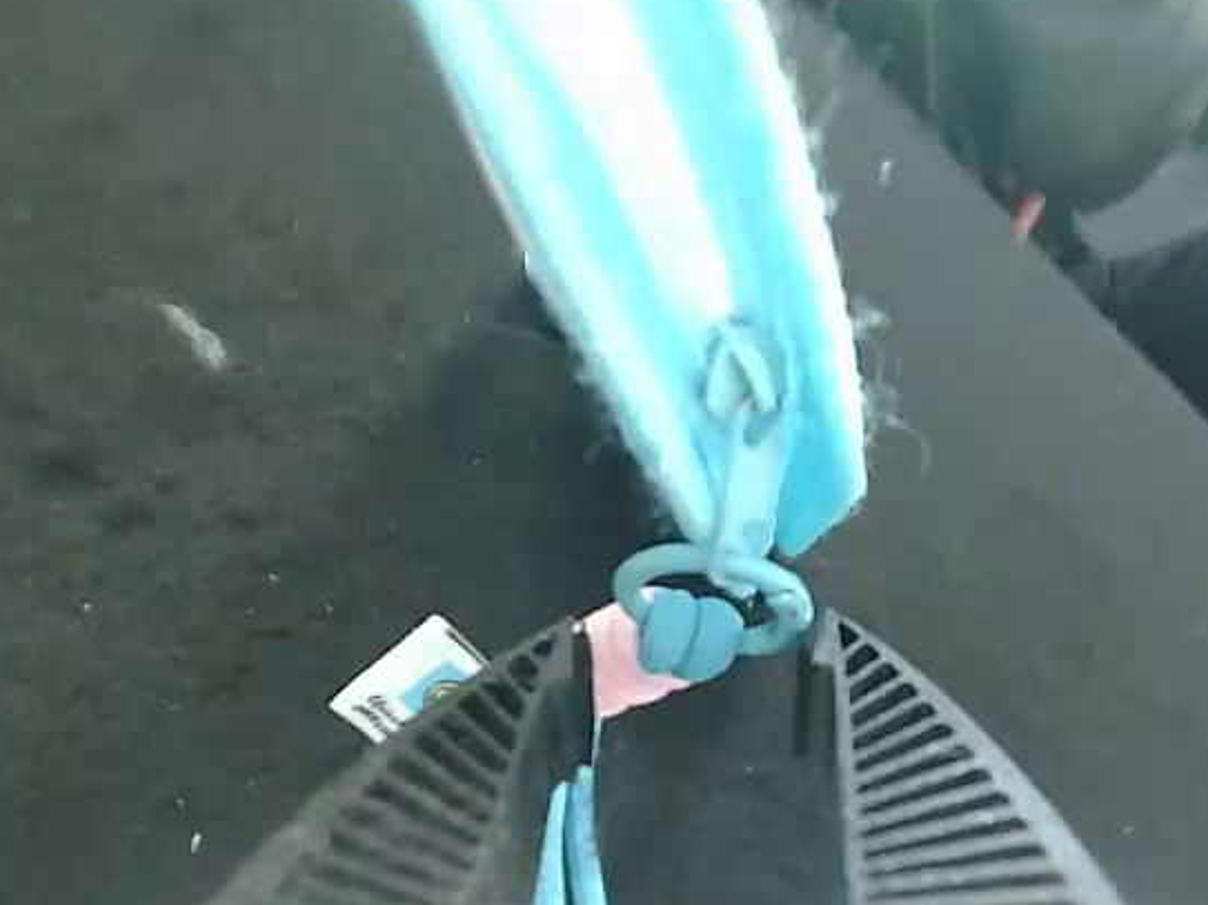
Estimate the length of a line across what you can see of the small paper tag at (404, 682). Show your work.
Physical size ≈ 3.1 cm
Endpoints: (351, 724), (463, 637)
Size in pixels = √((463 - 351)² + (724 - 637)²) = 142 px
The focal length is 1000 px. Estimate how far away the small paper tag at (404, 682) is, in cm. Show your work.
Depth = focal length · physical size / size in pixels = 1000 · 3.1 / 142 = 21.8 cm
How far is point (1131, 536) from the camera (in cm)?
35.4
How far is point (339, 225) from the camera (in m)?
0.289
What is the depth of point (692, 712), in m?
0.251
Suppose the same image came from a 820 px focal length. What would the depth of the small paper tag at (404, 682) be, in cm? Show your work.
Depth = focal length · physical size / size in pixels = 820 · 3.1 / 142 = 17.9 cm
